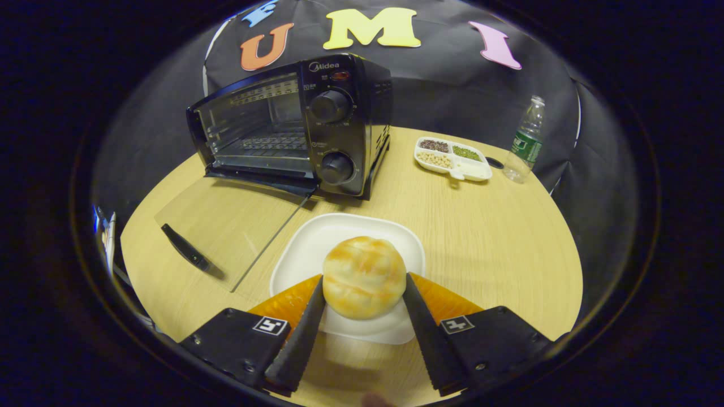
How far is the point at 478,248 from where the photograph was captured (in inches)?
6.93

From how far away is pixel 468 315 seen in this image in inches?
2.63

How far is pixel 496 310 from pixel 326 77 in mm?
237

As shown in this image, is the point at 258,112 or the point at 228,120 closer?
the point at 228,120

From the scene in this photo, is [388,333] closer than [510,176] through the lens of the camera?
Yes

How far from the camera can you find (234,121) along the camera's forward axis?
11.22 inches

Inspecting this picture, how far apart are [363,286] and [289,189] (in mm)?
184

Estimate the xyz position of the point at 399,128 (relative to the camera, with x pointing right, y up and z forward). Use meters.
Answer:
(0.107, 0.258, 0.469)

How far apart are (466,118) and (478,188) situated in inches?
16.62

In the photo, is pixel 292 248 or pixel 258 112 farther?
pixel 258 112

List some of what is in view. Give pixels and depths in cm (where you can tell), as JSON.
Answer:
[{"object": "electric oven", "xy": [334, 113], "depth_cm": 14.5}, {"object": "tabletop", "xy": [498, 243], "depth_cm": 17.6}, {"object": "bun", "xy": [364, 277], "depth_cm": 11.7}, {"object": "plastic bottle", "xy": [525, 141]}, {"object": "white plate", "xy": [317, 237], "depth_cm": 20.9}]

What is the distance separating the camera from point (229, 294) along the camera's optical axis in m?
0.14

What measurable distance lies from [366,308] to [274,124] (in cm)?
49.7

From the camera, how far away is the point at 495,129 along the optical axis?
46.3cm

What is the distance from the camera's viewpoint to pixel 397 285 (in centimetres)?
12.0

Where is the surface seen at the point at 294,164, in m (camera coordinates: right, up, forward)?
(-0.101, 0.072, 0.249)

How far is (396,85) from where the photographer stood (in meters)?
0.47

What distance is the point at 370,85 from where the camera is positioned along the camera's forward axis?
14.9 centimetres
